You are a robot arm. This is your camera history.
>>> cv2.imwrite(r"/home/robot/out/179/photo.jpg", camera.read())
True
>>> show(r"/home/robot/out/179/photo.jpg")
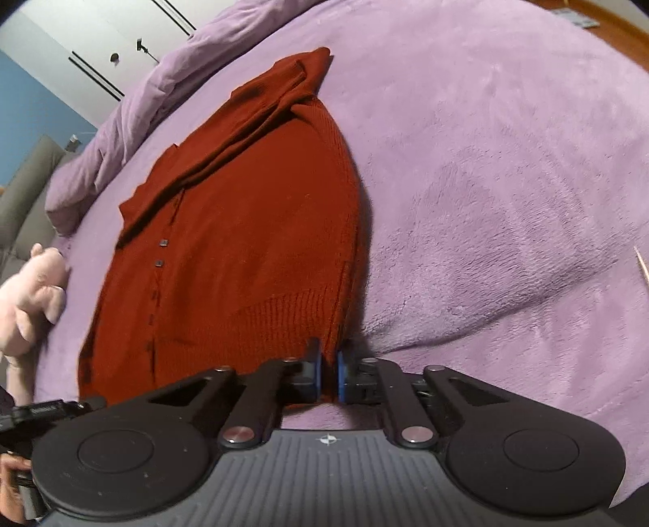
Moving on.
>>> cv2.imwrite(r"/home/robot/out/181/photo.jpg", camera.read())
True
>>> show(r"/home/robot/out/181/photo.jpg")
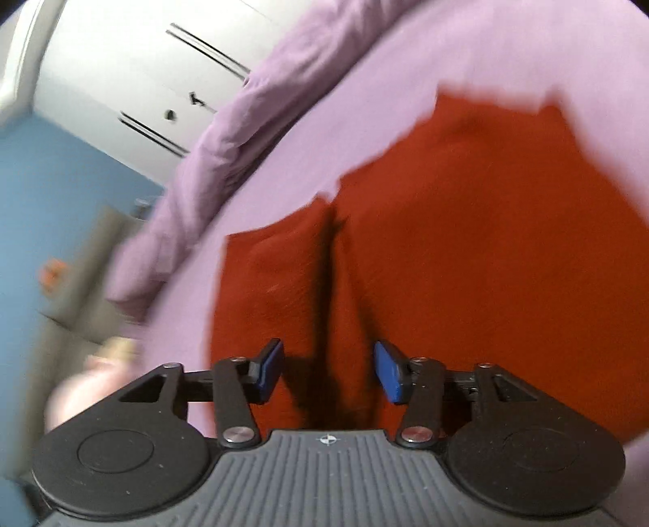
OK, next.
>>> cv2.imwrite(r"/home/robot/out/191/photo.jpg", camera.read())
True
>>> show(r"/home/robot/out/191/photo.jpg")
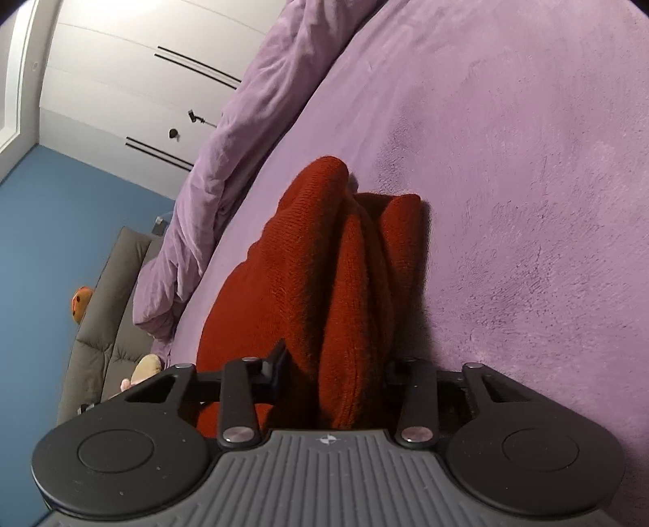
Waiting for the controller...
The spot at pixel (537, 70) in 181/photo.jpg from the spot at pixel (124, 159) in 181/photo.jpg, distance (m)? ~2.694m
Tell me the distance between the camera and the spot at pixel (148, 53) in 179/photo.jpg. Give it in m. ~1.460m
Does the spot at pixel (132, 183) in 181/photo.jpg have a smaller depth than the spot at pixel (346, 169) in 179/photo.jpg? no
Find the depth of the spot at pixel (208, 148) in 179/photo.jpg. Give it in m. ~0.362m
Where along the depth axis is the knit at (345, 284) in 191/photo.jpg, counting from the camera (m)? ~0.114m
